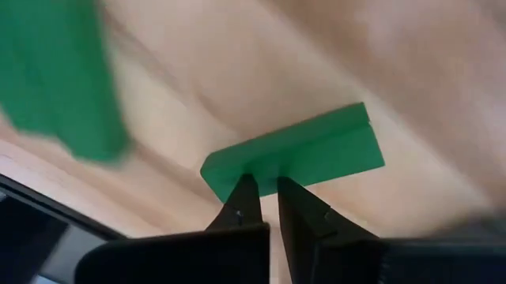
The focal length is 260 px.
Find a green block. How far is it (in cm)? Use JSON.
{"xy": [296, 150], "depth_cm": 9.7}
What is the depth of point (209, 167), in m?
0.11
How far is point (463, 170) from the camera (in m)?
0.10
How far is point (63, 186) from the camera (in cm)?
14.3
